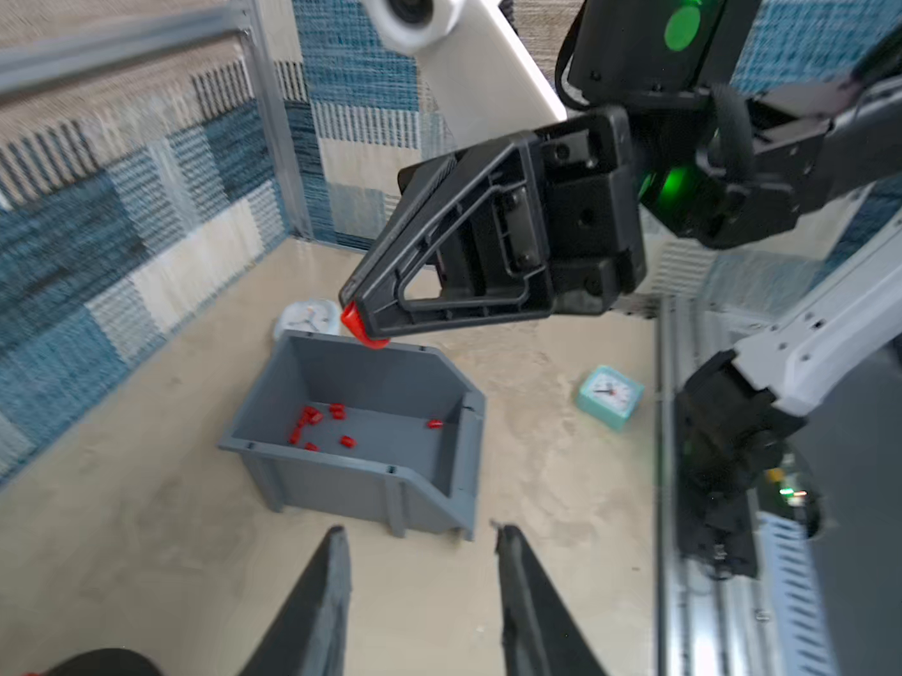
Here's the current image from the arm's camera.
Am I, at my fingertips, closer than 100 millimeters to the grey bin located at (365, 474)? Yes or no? No
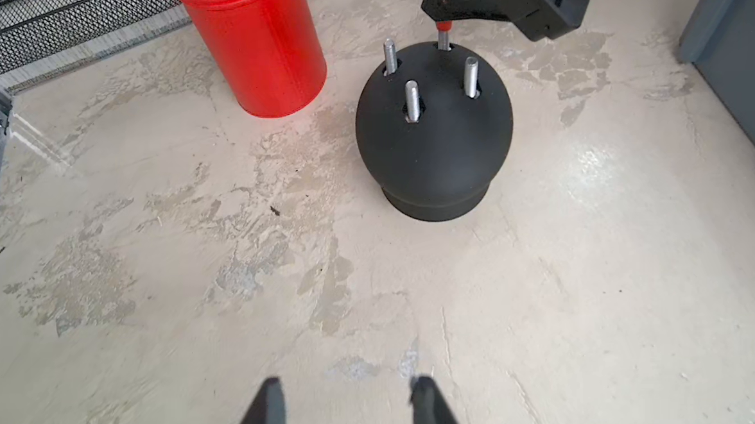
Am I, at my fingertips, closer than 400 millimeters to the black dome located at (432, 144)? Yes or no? Yes
